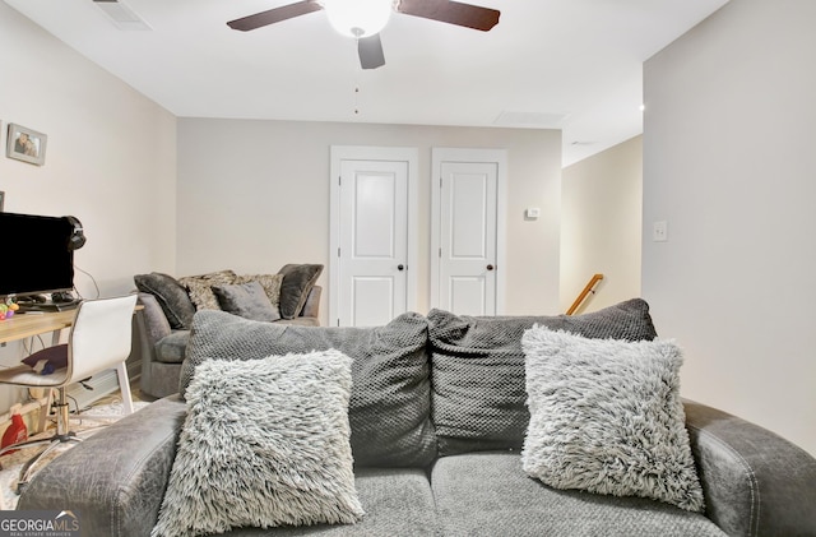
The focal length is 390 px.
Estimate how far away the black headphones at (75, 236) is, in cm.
242.2
